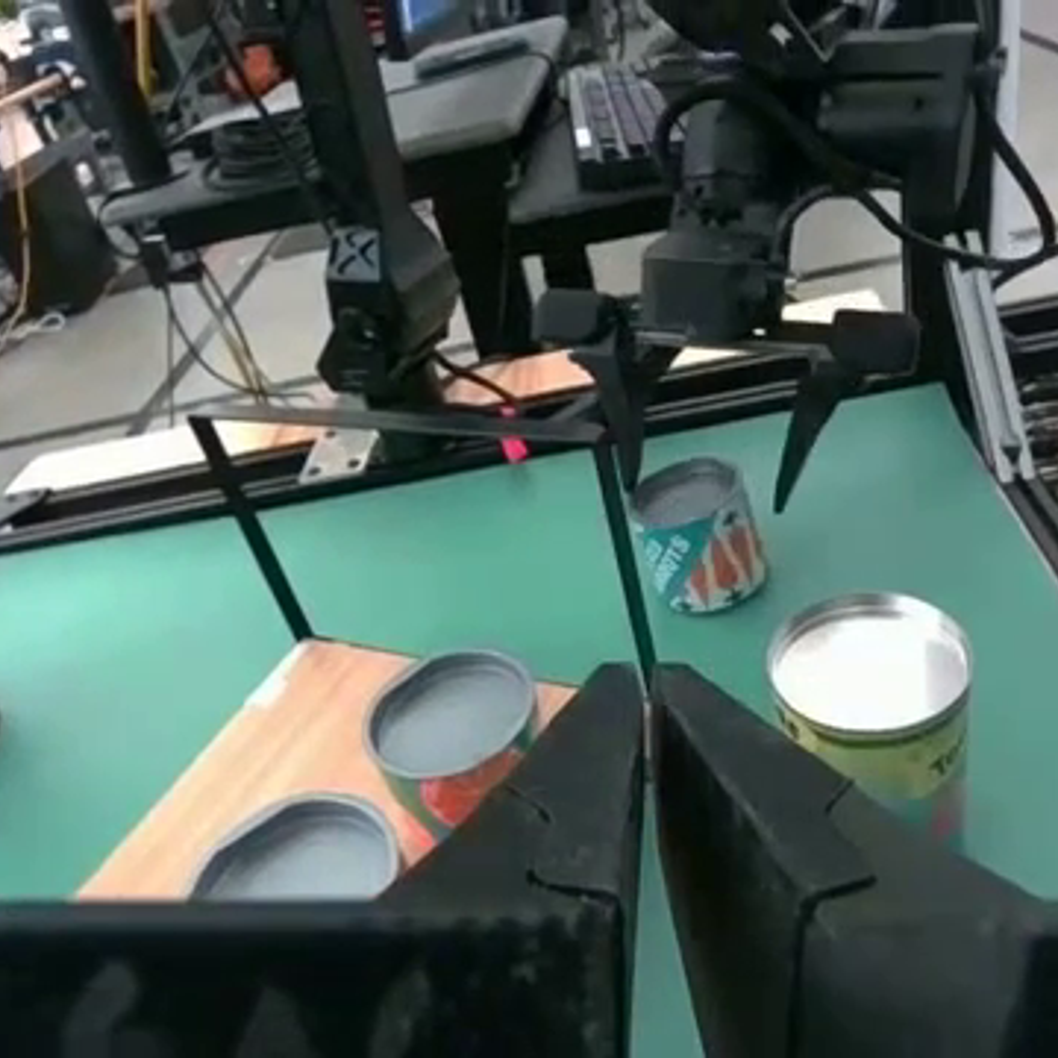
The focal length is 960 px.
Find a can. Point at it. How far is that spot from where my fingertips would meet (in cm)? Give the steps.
Where the fingertips would meet: pixel (646, 705), depth ≈ 11.0 cm
Can: pixel (865, 659), depth ≈ 32.4 cm
Forward = object depth - fingertip depth = 32.4 - 11.0 = 21.4 cm
Right of the fingertips ≈ 9.5 cm
Down from the fingertips ≈ 2.2 cm
Straight-line distance = √(forward² + right² + down²) = √(21.4² + 9.5² + 2.2²) = 23.5 cm
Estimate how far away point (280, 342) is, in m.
3.064
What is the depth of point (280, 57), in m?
0.524
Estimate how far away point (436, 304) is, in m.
0.631
